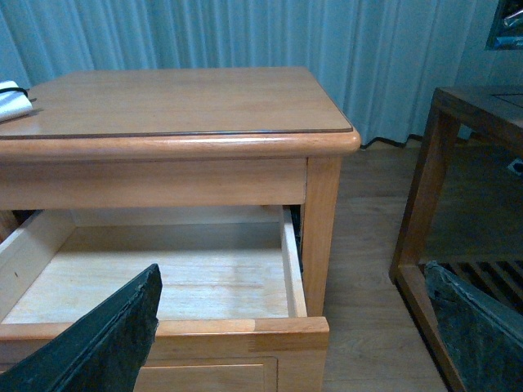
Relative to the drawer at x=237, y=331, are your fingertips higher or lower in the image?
higher
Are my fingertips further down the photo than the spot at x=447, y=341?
no
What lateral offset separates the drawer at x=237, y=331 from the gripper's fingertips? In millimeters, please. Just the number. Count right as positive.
-26
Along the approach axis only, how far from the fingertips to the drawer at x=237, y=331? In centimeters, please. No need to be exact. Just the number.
8
